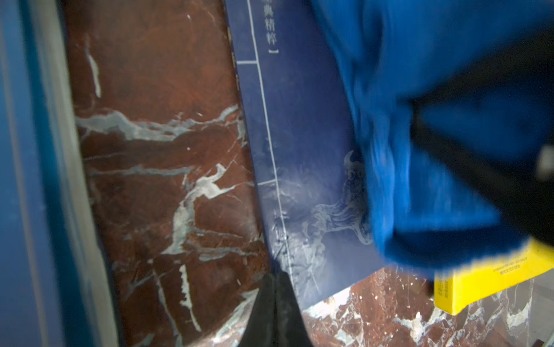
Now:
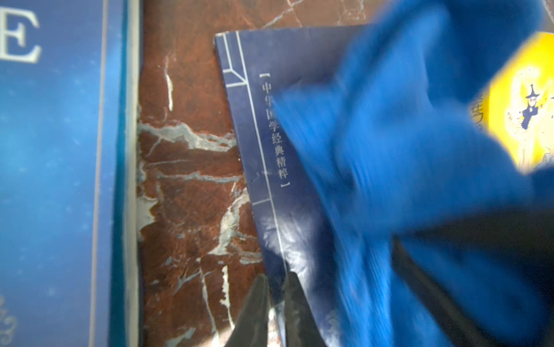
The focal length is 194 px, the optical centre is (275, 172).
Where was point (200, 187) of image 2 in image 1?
[144, 182]
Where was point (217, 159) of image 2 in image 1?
[163, 150]
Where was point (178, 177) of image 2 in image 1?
[116, 173]
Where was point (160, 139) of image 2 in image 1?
[89, 131]
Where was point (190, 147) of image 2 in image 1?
[128, 137]
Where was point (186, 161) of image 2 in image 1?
[124, 154]
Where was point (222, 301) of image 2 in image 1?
[183, 302]
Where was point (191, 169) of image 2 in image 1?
[132, 163]
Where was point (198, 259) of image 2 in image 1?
[150, 261]
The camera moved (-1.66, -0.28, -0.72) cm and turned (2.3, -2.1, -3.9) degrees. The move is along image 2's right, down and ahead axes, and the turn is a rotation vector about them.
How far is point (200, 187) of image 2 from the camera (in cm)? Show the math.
Same point in image 1: (144, 182)
Lens distortion: small
With the camera's turn undone = (144, 182) rotated by (-2.3, 2.1, 3.9) degrees = (153, 181)
Shift in x = 153 - 200 = -47 px
Pixels from centre = 153 - 275 = -122 px
Depth = (focal length * move right - pixels from centre * move ahead) / shift = (194 * (-1.66) - (-122) * (-0.72)) / (-47) = (-322.04 - 87.84) / (-47) = -409.88 / (-47) = 8.7 cm
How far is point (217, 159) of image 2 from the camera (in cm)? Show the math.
Same point in image 1: (163, 150)
Lens distortion: small
With the camera's turn undone = (163, 150) rotated by (-2.3, 2.1, 3.9) degrees = (174, 151)
Shift in x = 174 - 217 = -43 px
Pixels from centre = 174 - 275 = -101 px
Depth = (focal length * move right - pixels from centre * move ahead) / shift = (194 * (-1.66) - (-101) * (-0.72)) / (-43) = (-322.04 - 72.72) / (-43) = -394.76 / (-43) = 9.2 cm
